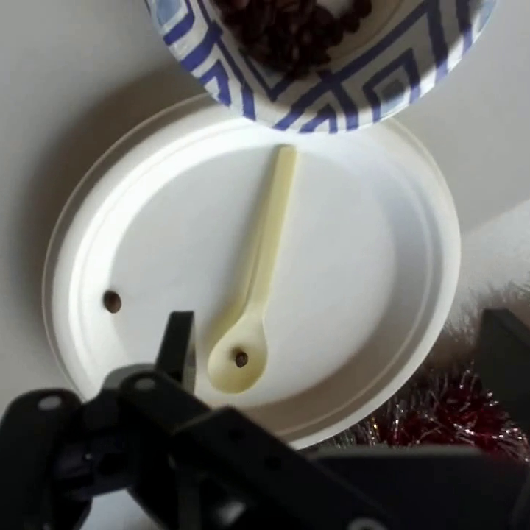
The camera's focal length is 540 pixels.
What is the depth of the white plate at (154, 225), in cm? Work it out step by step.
Physical size ≈ 21.4 cm
Edge pixels: (59, 220), (449, 307)
Apparent size = √((449 − 59)² + (307 − 220)²) = 400 px
Depth = focal length × physical size ÷ apparent size = 540 × 21.4 ÷ 400 = 28.9 cm
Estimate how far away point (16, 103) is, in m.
0.235
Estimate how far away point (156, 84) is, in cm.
24.3
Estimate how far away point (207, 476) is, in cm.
9.0
